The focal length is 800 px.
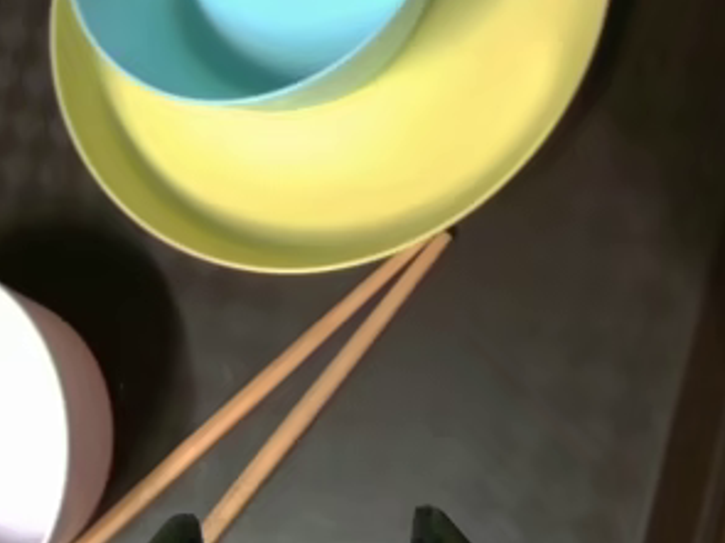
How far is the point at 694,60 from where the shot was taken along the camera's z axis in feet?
0.793

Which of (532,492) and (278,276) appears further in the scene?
(278,276)

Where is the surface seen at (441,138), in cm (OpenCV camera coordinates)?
(2.4, -4.1, 25.4)

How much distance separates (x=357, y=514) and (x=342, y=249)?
3.31 inches

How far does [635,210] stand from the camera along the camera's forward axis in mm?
242

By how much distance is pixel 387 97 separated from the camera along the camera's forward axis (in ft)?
0.857

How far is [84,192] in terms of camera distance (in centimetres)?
28.9

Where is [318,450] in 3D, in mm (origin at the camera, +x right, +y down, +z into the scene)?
(-15, 58, 257)

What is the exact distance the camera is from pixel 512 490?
0.241m

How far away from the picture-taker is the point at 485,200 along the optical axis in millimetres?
253

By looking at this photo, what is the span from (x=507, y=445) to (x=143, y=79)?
155 mm

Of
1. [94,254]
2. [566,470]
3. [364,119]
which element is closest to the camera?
[566,470]

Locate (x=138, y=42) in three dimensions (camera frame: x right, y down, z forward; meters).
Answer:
(-0.072, -0.074, 0.253)

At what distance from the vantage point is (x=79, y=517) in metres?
0.252

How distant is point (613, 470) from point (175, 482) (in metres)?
0.141

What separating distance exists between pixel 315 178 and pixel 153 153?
62mm

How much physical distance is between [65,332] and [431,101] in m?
0.142

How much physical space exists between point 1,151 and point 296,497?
6.88 inches

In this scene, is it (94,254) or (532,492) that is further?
(94,254)

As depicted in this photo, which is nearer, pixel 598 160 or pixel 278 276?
pixel 598 160

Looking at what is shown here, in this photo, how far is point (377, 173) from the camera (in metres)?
0.259

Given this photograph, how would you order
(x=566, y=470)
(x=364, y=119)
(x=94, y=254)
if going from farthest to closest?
1. (x=94, y=254)
2. (x=364, y=119)
3. (x=566, y=470)

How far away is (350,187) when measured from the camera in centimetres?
26.1
